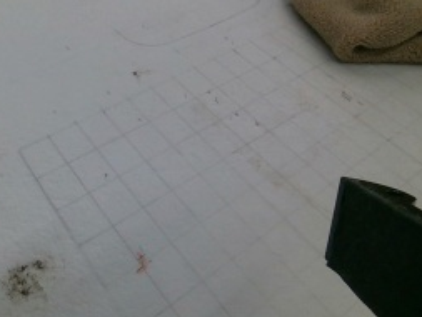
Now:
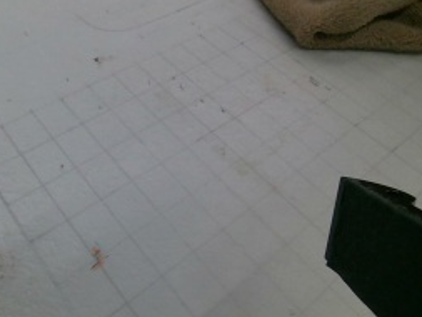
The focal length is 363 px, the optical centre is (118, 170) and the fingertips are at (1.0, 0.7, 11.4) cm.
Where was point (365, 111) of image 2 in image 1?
[398, 126]
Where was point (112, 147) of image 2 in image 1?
[152, 158]
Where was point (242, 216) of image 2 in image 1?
[277, 226]
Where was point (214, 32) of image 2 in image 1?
[247, 47]
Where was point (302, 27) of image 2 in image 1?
[346, 38]
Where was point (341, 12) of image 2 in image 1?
[385, 27]
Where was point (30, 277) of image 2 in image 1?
[80, 279]
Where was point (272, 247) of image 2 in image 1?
[307, 256]
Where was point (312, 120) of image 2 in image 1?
[345, 134]
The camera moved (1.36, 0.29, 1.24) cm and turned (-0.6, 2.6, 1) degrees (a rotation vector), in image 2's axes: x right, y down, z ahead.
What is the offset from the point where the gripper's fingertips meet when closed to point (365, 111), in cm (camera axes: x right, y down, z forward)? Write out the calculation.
Match in image 1: (398, 126)
Lens distortion: small
Corrected for the turn = (398, 126) rotated by (0.6, -2.6, -1) degrees = (372, 119)
Parallax in y = 119 - 111 = 8 px, too small to triangulate
Depth ≈ 23.0 cm
Right of the camera ≈ 15.8 cm
Down from the camera ≈ -3.8 cm
Offset = (right, down, depth) - fingertips = (15.8, -3.8, 23.0) - (1.0, 0.7, 11.4) = (14.8, -4.5, 11.6) cm
Is that point where the fingertips would close? no
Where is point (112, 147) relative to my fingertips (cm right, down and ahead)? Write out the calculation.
Match in image 1: (152, 158)
Lens distortion: small
Corrected for the turn = (152, 158) rotated by (0.6, -2.6, -1) degrees = (135, 154)
Parallax in x = 135 - 112 = 23 px
Pixels from centre = 135 - 118 = 17 px
Depth = (focal length × move right - pixels from centre × move ahead) / parallax = (363 × 1.36 - 17 × 1.24) / 23 = (493.68 - 21.08) / 23 = 472.6 / 23 = 20.5 cm
Right of the camera = (x - centre x) × depth / focal length = (112 - 118) × 20.5 / 363 = -0.3 cm
Down from the camera = (y - centre y) × depth / focal length = (147 - 170) × 20.5 / 363 = -1.3 cm
Offset = (right, down, depth) - fingertips = (-0.3, -1.3, 20.5) - (1.0, 0.7, 11.4) = (-1.3, -2.0, 9.1) cm
Is that point where the fingertips would close? no
